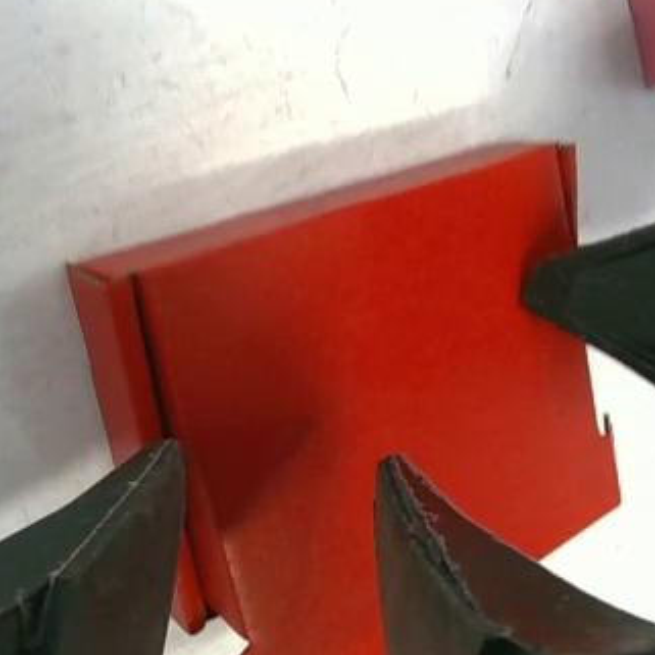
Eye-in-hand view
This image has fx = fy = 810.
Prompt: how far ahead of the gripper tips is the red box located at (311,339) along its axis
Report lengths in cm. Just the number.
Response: 3.1

